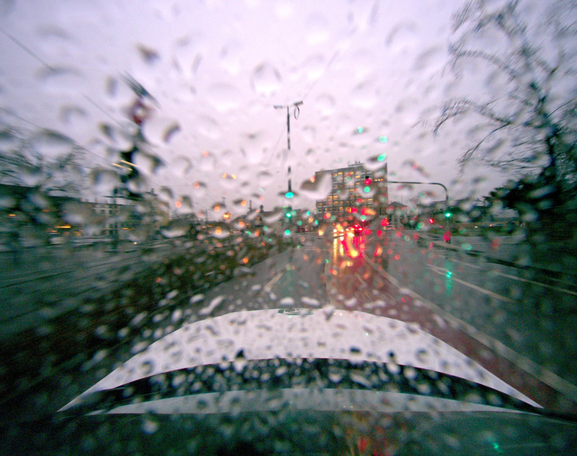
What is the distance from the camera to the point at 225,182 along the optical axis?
23527 mm

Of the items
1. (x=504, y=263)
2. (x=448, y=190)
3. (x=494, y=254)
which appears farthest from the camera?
(x=448, y=190)

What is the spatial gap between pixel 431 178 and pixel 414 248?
1686cm

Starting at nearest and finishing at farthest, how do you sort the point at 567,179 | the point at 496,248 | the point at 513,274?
the point at 513,274 → the point at 496,248 → the point at 567,179

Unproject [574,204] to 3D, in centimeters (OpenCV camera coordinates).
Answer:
(1350, -107, 1033)

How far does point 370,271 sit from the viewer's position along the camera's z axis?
752cm

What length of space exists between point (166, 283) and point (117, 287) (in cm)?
110

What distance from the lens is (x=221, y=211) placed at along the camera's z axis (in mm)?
23708

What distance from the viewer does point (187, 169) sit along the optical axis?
5.17 m

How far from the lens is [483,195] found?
16550 millimetres

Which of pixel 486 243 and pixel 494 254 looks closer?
pixel 494 254

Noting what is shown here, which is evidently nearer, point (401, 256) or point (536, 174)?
point (536, 174)

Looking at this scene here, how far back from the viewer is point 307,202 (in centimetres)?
2850

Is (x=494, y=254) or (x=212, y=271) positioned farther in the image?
(x=494, y=254)

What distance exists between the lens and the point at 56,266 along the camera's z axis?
2.92 meters

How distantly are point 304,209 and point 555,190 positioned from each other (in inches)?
830

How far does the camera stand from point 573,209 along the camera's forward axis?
10466 mm

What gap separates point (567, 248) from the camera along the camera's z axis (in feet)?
36.1

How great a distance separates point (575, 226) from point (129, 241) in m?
50.3

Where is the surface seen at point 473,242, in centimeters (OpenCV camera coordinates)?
(1539, 131, 1836)

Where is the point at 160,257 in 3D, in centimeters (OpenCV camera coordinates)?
(-1070, 243, 1748)

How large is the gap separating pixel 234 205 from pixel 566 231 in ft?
80.0

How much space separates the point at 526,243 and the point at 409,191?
40507mm
